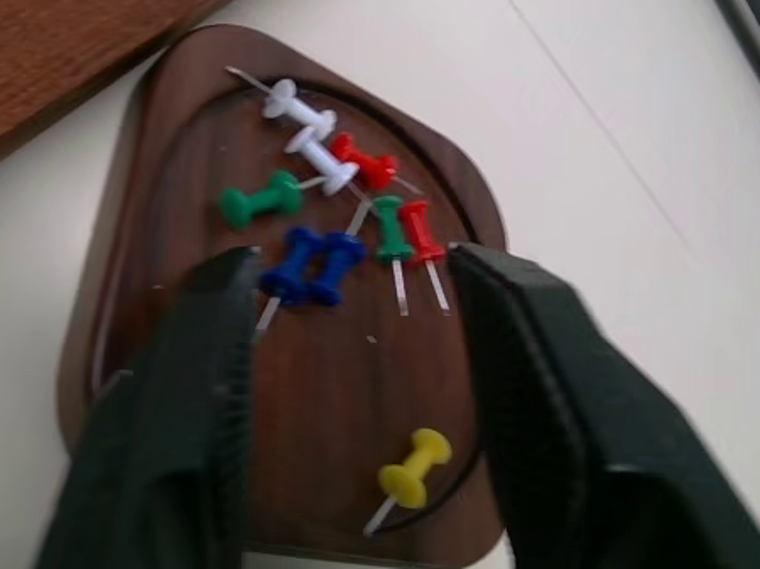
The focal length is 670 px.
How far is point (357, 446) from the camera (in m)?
0.12
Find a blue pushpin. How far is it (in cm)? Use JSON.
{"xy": [282, 282], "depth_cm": 12.5}
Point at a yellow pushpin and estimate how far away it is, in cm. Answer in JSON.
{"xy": [399, 478], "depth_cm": 11.7}
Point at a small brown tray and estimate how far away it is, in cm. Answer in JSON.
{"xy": [353, 375], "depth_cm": 13.1}
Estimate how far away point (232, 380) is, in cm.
6.9
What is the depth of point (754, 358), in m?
0.28
